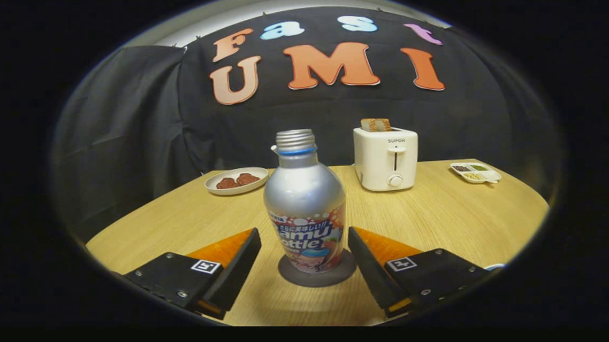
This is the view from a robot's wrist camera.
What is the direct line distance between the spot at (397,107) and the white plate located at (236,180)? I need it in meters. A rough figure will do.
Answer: Straight line: 0.70 meters.
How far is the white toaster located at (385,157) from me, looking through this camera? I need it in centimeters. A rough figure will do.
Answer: Estimated at 34 centimeters.
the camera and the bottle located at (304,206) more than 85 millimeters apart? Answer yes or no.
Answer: yes
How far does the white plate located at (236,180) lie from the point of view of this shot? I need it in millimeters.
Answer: Roughly 585 millimeters from the viewpoint.
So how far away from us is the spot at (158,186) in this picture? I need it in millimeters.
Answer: Somewhere near 841 millimeters.
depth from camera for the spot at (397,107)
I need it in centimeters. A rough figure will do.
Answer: Somewhere near 59 centimeters.
